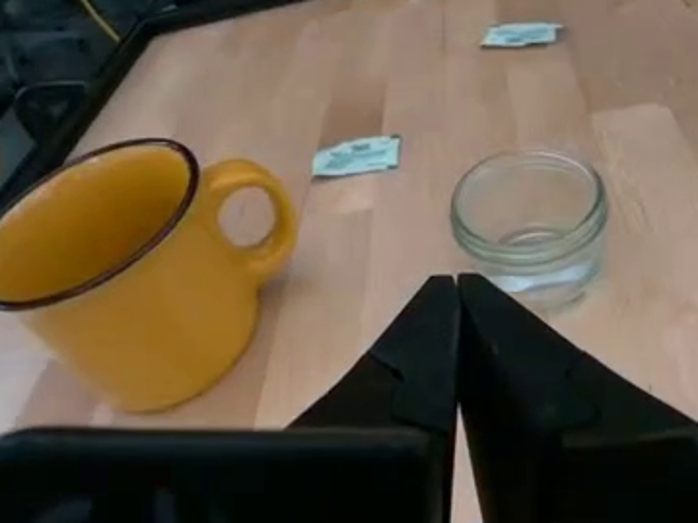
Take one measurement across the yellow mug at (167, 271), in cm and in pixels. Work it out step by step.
True size ≈ 13.5 cm
Edges: (45, 177), (252, 336)
Apparent size = √((252 − 45)² + (336 − 177)²) = 261 px
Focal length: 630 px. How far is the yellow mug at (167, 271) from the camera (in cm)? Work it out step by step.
Depth = focal length × true size ÷ apparent size = 630 × 13.5 ÷ 261 = 32.6 cm
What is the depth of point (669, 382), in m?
0.265
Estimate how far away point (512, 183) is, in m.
0.322
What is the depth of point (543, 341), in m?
0.078
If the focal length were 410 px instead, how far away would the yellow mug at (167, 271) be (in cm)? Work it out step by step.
Depth = focal length × true size ÷ apparent size = 410 × 13.5 ÷ 261 = 21.2 cm
